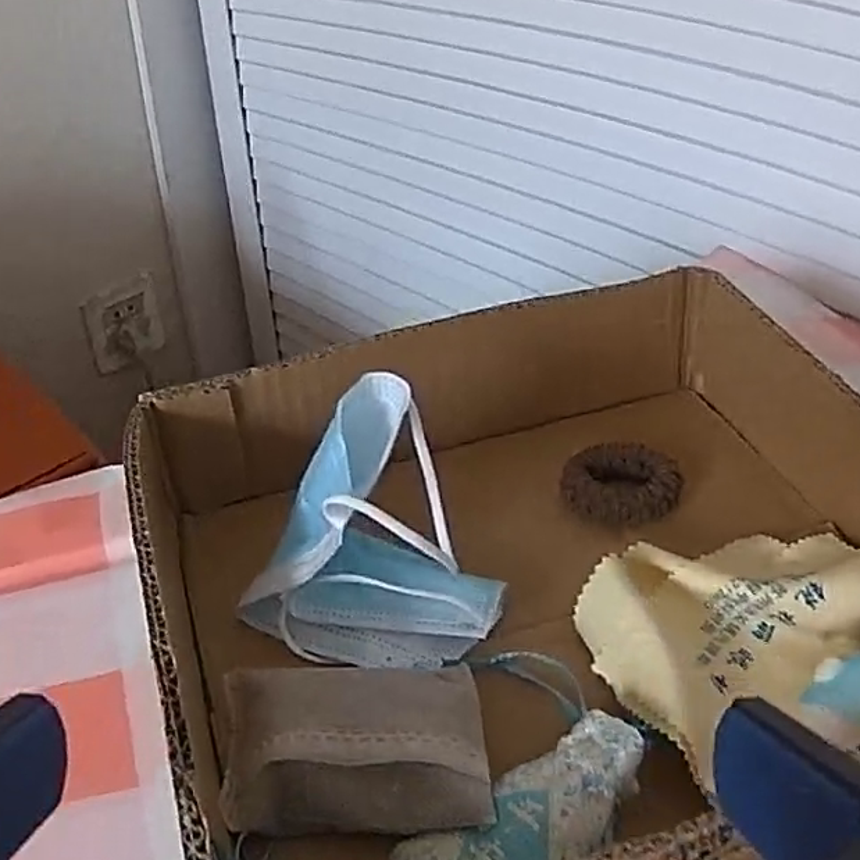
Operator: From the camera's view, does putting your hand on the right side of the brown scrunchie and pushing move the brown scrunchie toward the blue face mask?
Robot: yes
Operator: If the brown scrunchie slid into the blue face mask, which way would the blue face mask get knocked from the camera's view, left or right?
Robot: left
